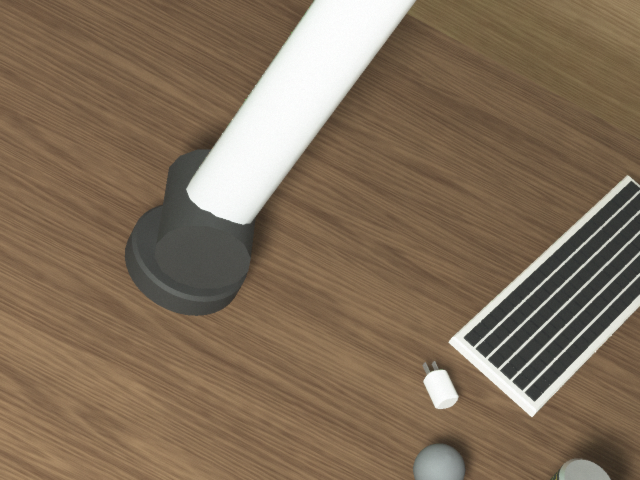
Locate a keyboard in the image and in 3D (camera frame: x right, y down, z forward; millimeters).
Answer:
[561, 304], at (293, 78, 2380)

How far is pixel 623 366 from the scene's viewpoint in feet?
7.798

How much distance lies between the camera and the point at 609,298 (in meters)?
2.415

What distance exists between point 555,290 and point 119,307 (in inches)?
22.10

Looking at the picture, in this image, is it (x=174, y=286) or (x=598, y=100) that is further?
(x=598, y=100)

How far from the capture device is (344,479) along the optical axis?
6.940 feet

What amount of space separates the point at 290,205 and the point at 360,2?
1.720 ft

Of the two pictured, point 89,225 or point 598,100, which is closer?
point 89,225

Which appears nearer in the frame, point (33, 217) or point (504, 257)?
point (33, 217)

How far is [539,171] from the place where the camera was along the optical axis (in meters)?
2.536

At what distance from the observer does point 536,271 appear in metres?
2.396

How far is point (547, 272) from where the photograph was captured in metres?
2.402

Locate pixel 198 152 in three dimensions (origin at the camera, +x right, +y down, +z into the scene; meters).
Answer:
(-0.133, -0.096, 2.144)

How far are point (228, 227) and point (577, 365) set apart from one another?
1.641 ft

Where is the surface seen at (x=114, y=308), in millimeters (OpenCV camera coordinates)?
(-224, 75, 2141)

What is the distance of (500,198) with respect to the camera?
2478 mm

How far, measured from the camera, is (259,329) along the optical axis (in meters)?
2.200

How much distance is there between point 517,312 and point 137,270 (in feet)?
1.564
